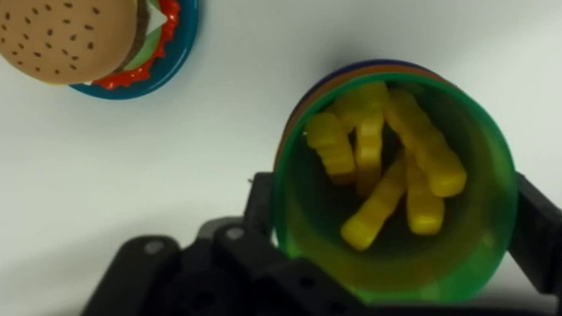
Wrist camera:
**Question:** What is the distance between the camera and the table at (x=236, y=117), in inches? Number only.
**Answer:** 10.6

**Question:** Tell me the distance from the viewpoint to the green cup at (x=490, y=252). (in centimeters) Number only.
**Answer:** 15.3

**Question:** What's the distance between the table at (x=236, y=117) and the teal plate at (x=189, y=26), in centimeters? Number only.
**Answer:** 5.6

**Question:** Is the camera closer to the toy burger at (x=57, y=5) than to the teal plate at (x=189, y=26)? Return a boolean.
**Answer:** true

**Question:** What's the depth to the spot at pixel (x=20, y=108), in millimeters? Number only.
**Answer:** 285

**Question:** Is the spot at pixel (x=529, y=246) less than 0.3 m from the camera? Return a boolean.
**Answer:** true

